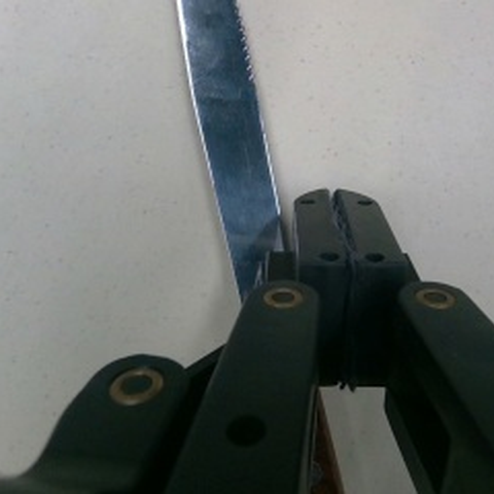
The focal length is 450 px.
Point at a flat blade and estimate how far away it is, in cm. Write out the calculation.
Location: (225, 124)
Endpoints: (204, 150), (264, 138)
Size in the image = √((264 - 204)² + (150 - 138)²) = 61 px
Actual size ≈ 1.5 cm
Distance = focal length · actual size / size in the image = 450 · 1.5 / 61 = 11.1 cm
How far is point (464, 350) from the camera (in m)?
0.061
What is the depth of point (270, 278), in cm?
8.3
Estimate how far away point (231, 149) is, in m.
0.109
